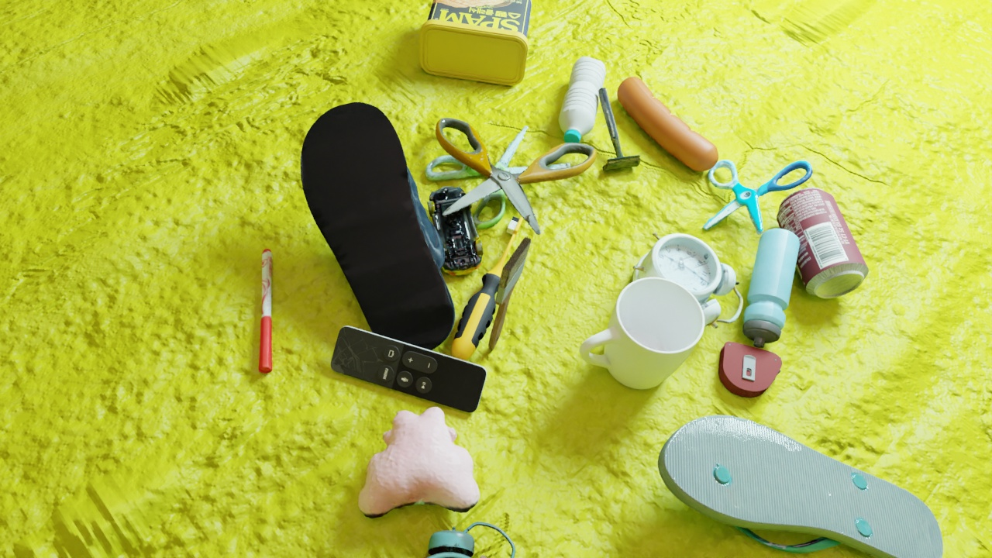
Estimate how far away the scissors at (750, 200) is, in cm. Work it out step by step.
Opposite edges: (707, 174), (812, 174)
Actual size parallel to the image plane ≈ 11.9 cm
Apparent size = 812 − 707 = 105 px
Focal length ≈ 710 px
Distance from the camera = focal length × actual size ÷ apparent size = 710 × 11.9 ÷ 105 = 80.5 cm
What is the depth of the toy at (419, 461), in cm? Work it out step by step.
Opposite edges: (358, 496), (480, 495)
Actual size parallel to the image plane ≈ 10.5 cm
Apparent size = √((480 − 358)² + (496 − 495)²) = 122 px
Distance from the camera = focal length × actual size ÷ apparent size = 710 × 10.5 ÷ 122 = 61.1 cm
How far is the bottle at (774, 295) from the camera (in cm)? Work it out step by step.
Opposite edges: (782, 228), (757, 347)
Actual size parallel to the image plane ≈ 12.6 cm
Apparent size = √((782 − 757)² + (347 − 228)²) = 122 px
Distance from the camera = focal length × actual size ÷ apparent size = 710 × 12.6 ÷ 122 = 73.3 cm
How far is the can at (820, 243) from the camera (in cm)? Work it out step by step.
Opposite edges: (799, 190), (843, 294)
Actual size parallel to the image plane ≈ 12.4 cm
Apparent size = √((843 − 799)² + (294 − 190)²) = 113 px
Distance from the camera = focal length × actual size ÷ apparent size = 710 × 12.4 ÷ 113 = 77.9 cm
